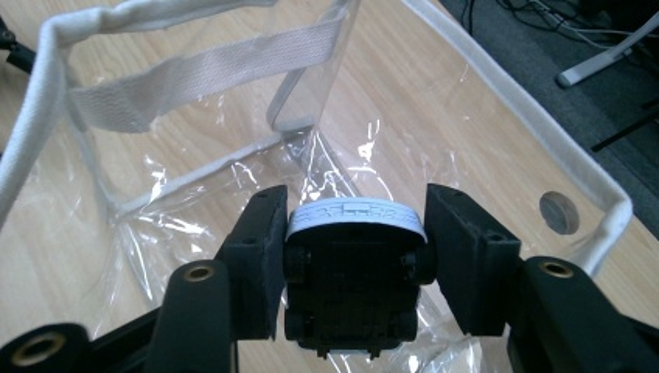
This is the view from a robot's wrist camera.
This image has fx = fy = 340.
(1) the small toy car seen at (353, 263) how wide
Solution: 0.036 m
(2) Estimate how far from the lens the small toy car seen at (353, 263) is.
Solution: 0.092 m
